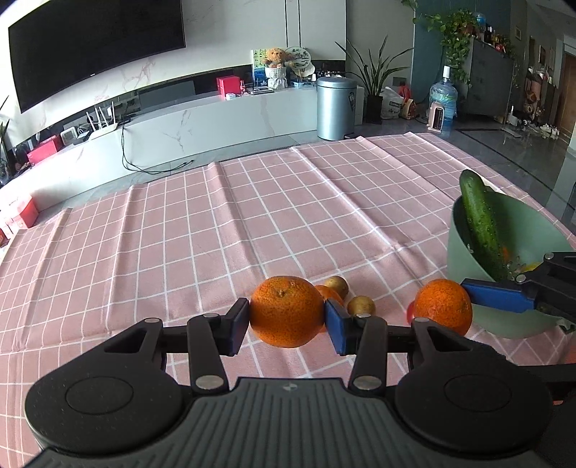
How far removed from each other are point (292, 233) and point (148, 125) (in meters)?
1.457

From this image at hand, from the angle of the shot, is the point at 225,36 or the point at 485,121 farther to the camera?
the point at 485,121

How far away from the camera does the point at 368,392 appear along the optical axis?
0.188ft

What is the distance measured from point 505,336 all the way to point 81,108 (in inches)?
84.65

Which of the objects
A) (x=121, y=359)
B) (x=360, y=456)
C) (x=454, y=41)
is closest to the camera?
(x=360, y=456)

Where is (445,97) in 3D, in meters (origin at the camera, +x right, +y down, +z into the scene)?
(1.389, -1.273, 1.851)

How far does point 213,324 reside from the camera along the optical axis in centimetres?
10.1

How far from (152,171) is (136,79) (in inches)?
26.08

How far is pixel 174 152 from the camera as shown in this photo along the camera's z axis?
4.935ft

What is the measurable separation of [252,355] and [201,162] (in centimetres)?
146.0

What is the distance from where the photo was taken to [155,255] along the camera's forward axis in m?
0.326

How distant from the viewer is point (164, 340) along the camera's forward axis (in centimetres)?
8.5

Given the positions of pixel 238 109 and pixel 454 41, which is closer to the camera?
pixel 238 109

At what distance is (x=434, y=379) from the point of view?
0.184 ft

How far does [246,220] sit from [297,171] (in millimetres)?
159

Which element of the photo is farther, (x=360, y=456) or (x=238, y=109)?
(x=238, y=109)

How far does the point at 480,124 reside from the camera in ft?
7.526

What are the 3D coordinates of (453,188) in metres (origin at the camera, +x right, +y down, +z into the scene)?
(0.308, -0.098, 0.432)

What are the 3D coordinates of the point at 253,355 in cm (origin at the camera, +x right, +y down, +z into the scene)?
(-3.3, 10.4, 22.6)

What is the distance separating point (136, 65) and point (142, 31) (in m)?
0.252

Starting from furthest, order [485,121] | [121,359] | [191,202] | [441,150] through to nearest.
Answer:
[485,121], [441,150], [191,202], [121,359]

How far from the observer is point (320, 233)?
346 millimetres

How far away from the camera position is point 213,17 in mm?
1222
